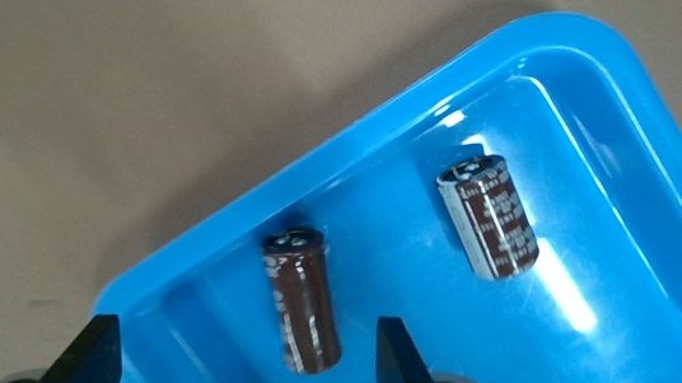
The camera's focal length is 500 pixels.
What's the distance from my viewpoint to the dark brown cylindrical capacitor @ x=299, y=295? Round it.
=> 0.22 m
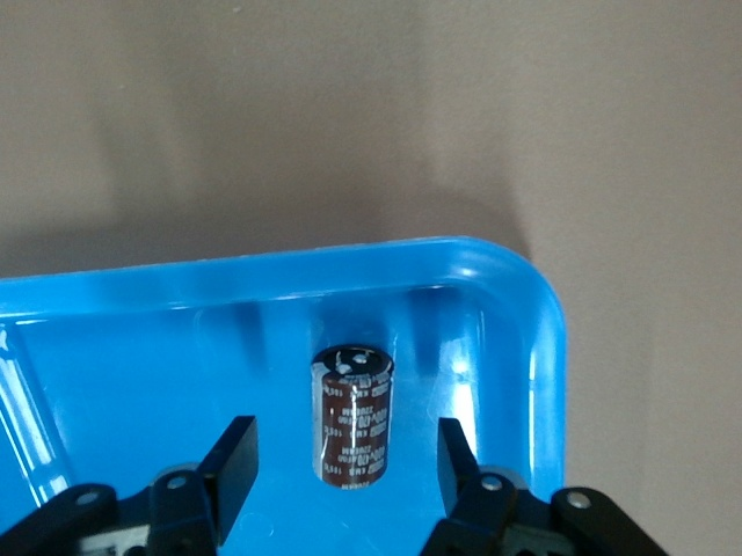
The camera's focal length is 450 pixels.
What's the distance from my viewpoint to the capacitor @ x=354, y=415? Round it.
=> 0.16 m
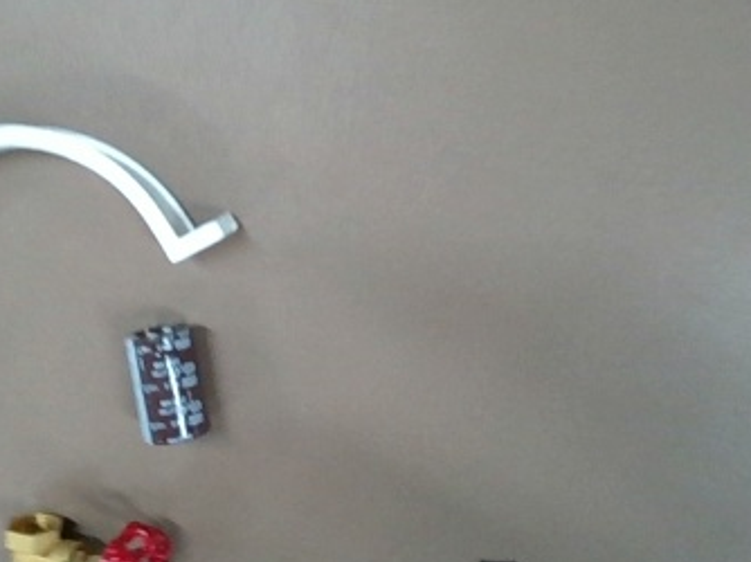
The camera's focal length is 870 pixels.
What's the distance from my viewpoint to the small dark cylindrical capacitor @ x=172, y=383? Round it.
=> 0.36 m
